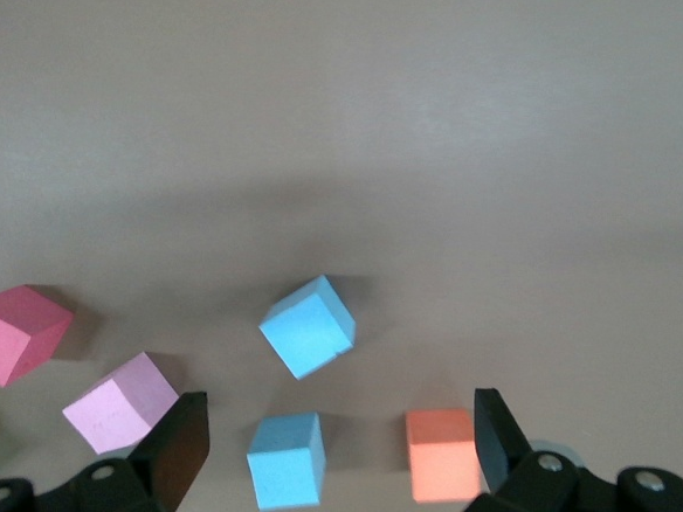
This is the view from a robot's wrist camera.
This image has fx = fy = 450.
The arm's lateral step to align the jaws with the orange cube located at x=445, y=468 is 81 mm to the right.
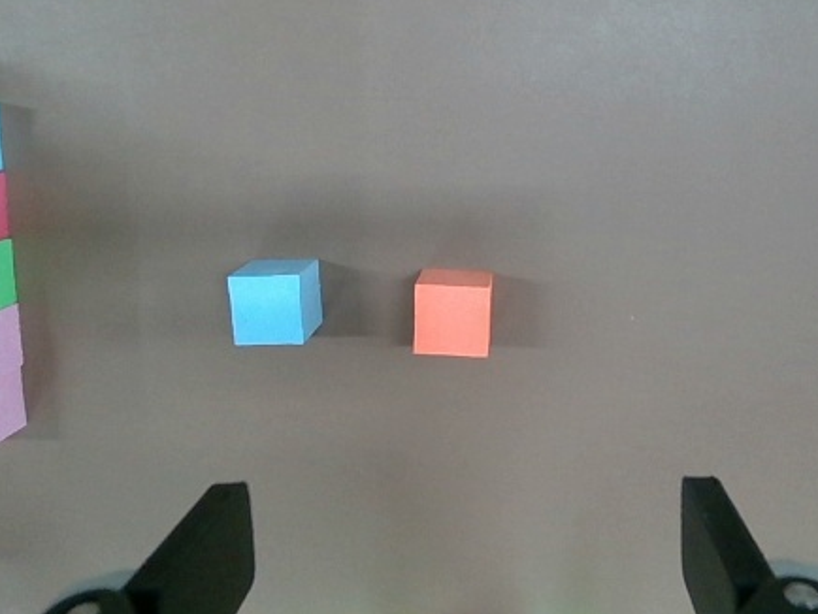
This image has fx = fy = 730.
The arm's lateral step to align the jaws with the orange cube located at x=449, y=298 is 39 mm to the left.
